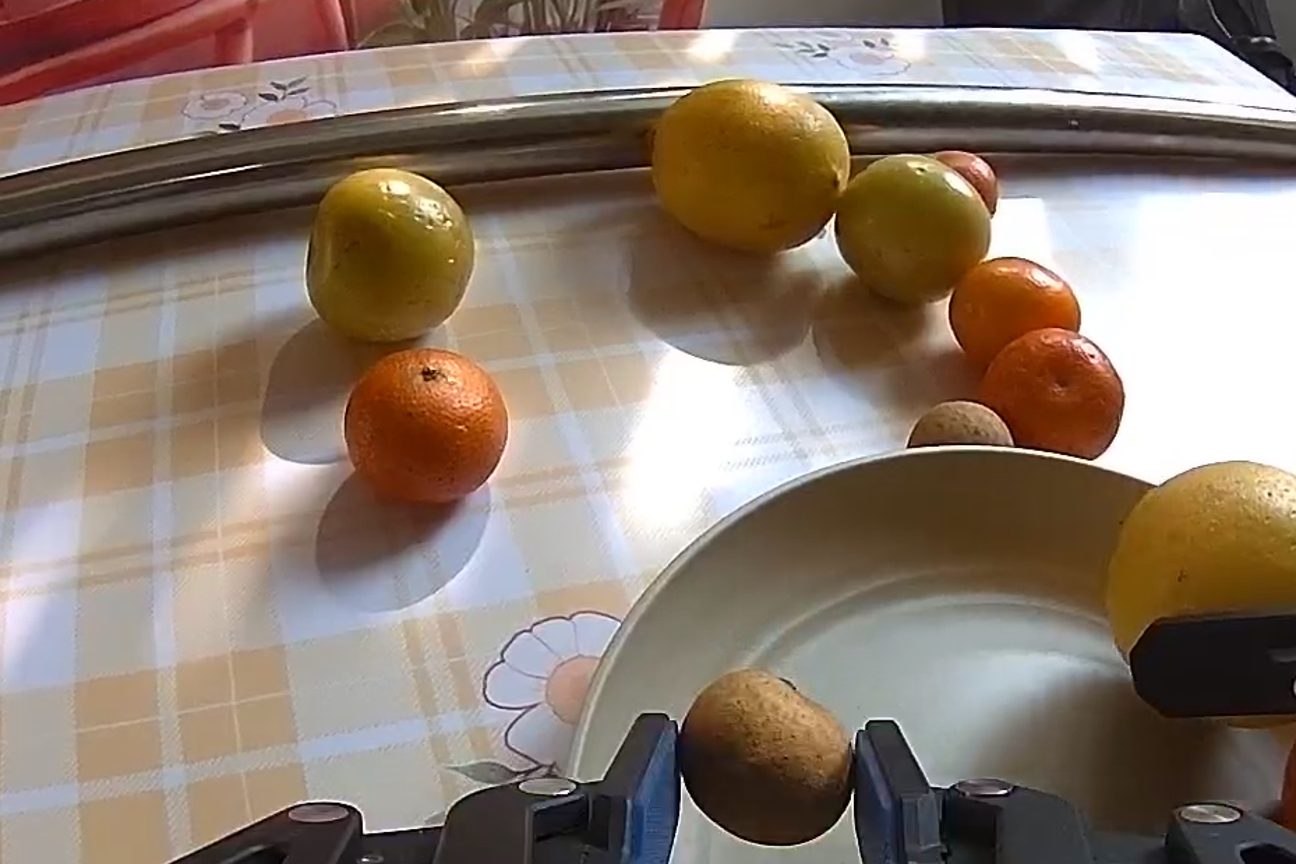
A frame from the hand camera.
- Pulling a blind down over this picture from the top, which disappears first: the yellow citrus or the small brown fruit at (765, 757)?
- the yellow citrus
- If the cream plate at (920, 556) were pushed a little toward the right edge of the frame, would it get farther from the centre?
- yes
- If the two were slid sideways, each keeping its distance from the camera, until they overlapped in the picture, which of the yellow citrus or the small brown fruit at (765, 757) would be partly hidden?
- the yellow citrus
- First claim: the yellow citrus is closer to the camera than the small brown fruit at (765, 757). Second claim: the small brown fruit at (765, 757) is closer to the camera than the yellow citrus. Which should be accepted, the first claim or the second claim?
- the second claim
